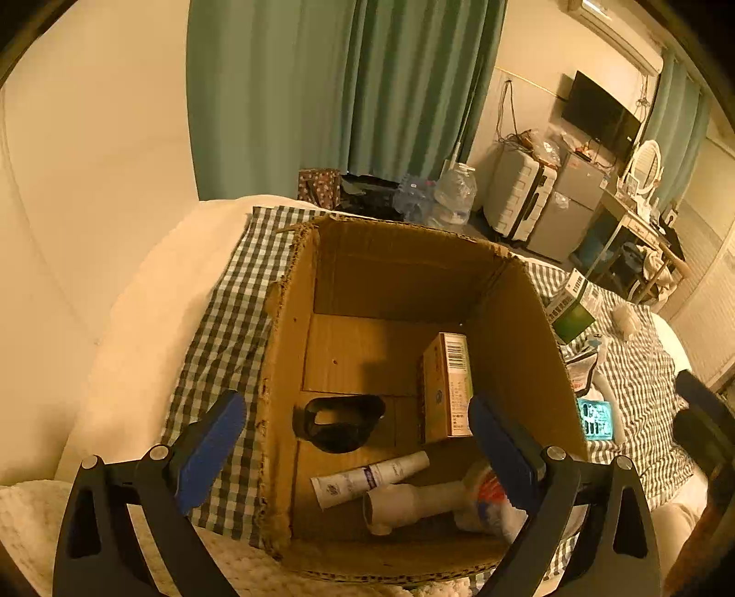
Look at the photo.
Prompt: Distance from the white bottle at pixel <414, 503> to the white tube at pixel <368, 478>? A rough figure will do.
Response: 0.05 m.

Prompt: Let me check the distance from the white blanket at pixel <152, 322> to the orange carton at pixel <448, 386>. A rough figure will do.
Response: 0.35 m.

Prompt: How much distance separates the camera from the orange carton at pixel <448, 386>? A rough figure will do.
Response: 0.24 m.

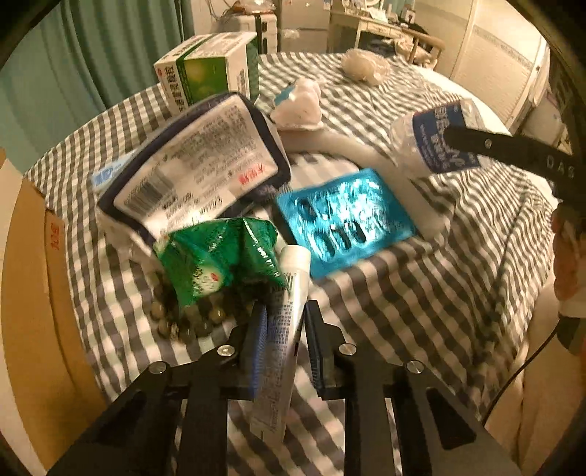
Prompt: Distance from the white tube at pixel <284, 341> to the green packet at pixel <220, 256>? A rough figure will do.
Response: 0.05 m.

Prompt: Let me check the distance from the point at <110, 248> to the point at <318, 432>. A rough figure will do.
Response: 0.19 m.

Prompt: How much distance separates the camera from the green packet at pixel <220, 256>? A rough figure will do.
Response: 0.11 m.

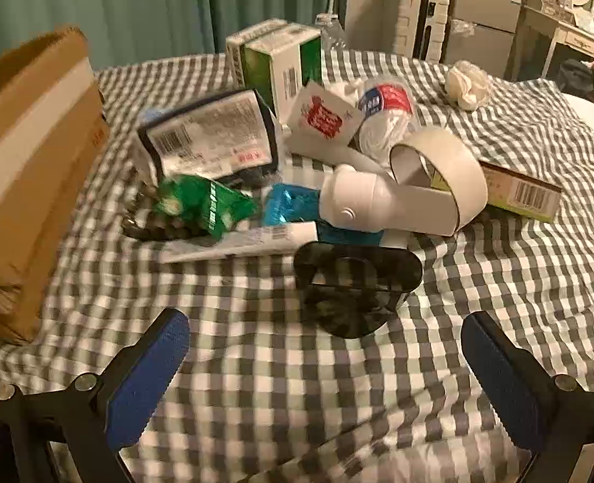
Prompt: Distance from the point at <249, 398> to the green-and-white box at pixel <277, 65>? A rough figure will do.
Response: 0.28 m.

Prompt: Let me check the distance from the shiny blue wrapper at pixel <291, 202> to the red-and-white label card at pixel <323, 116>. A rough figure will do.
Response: 0.09 m.

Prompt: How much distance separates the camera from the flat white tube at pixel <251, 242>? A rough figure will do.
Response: 0.22 m.

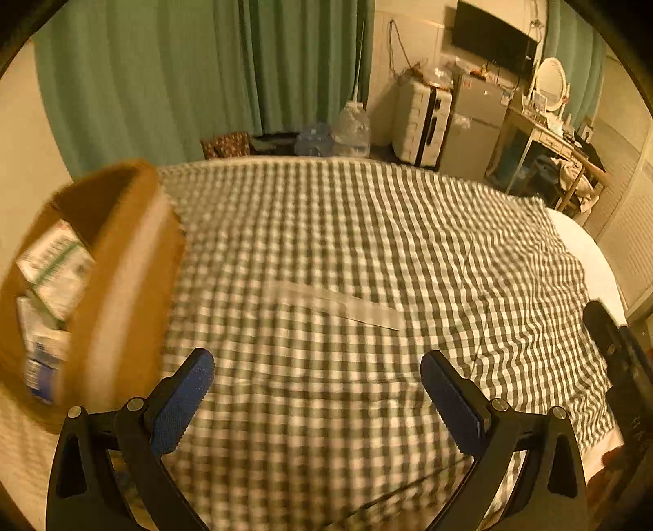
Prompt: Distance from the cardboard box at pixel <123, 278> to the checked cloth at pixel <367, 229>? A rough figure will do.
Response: 0.31 m.

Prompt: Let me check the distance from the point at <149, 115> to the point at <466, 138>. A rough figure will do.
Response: 1.74 m.

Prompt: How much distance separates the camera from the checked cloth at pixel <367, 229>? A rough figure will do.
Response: 0.34 m.

